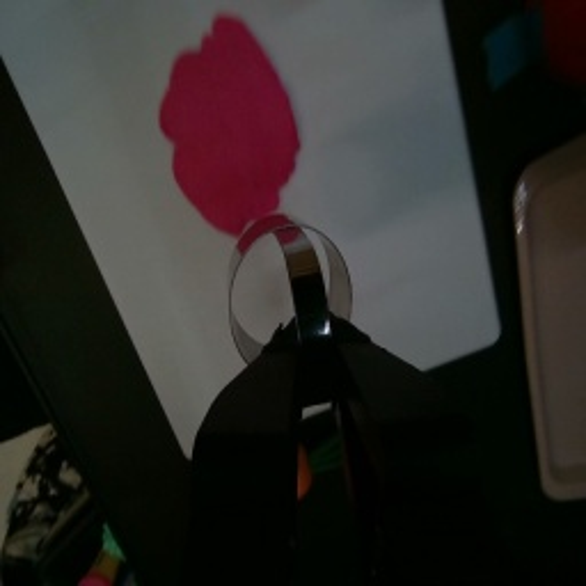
<question>Could you work out the distance between the spot at 442,67 and the spot at 406,19? (Unit: cm) Tell me briefly.</question>
<answer>Around 3.2 cm.</answer>
<question>Would the white board near 387,163 be more than 48 cm from the camera in this shot?</question>
<answer>No</answer>
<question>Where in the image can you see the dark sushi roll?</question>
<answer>I don't see a dark sushi roll.</answer>
